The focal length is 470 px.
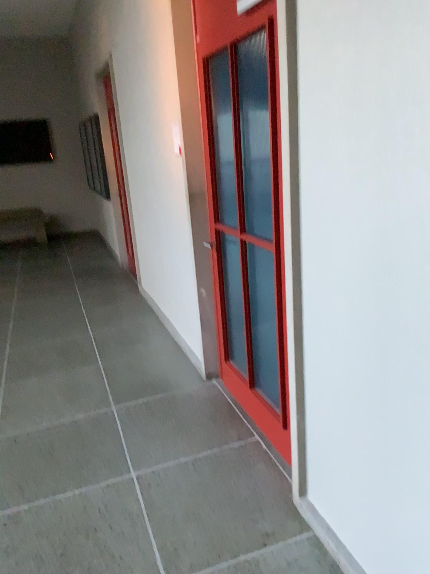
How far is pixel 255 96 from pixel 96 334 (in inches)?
90.9

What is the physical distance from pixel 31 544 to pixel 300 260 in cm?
161

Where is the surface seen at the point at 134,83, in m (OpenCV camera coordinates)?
(-0.66, -1.64, 3.93)

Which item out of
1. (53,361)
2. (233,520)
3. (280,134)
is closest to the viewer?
(280,134)

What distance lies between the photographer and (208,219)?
9.27ft

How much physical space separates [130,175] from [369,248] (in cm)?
388

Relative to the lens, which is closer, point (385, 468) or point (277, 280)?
point (385, 468)

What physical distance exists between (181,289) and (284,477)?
158 centimetres

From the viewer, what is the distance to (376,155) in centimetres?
127

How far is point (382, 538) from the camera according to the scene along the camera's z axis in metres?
1.53

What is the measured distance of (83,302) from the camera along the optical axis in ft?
16.0

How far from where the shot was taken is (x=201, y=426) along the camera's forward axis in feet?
8.80

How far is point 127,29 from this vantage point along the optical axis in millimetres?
3867

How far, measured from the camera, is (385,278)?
132cm

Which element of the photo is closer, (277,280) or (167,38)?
(277,280)

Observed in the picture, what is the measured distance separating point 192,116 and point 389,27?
1.69 meters

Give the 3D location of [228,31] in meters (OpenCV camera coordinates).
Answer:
(0.07, -1.14, 2.16)

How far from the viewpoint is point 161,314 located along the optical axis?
434 cm

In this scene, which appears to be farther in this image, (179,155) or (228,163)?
(179,155)

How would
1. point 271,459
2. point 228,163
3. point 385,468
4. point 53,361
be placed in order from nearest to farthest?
point 385,468
point 271,459
point 228,163
point 53,361

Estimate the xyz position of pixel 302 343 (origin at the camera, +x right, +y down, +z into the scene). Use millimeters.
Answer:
(342, 241, 1836)

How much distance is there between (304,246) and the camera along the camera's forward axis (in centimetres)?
172

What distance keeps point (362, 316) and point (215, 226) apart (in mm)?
1507
